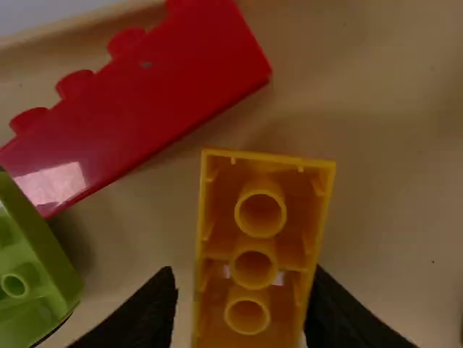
tool-frame up/down offset to the red brick located at column 167, row 87 (millimeters) = up by 63
tool-frame up/down offset to the green brick located at column 36, row 268 (millimeters) = up by 8
the red brick located at column 167, row 87 left/right from fingers (millimeters) = left by 16
lateral gap to the green brick located at column 36, row 268 (millimeters) = left by 64
